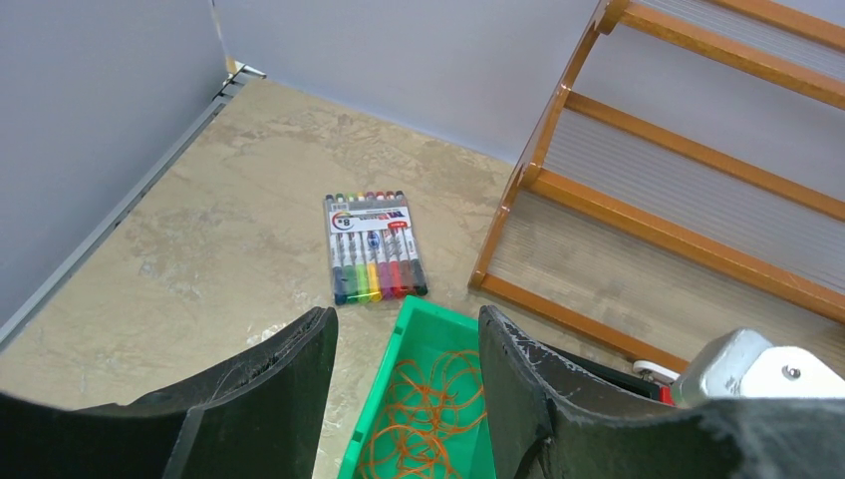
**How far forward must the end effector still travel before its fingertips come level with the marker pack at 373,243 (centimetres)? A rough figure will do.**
24

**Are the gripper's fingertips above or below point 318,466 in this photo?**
above

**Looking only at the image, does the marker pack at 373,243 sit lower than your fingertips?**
no

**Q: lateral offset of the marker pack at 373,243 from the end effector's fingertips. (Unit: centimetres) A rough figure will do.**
left: 5

